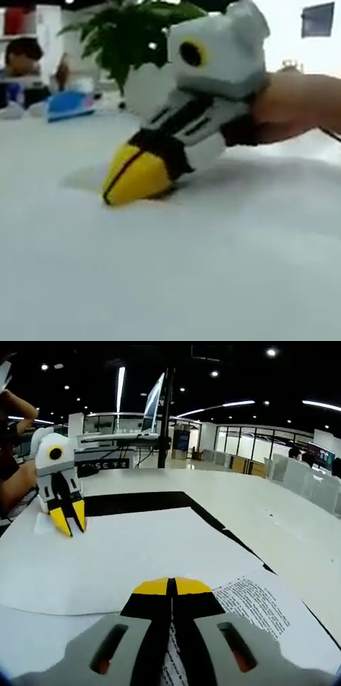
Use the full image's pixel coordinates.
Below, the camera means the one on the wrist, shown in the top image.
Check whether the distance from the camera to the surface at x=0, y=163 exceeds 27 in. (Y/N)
N
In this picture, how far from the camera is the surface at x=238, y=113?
Approx. 10.2 in
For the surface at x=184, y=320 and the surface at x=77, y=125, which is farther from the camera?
The surface at x=77, y=125
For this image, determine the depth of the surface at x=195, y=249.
Approx. 8.0 in
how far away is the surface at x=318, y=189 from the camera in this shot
Approx. 11.7 in
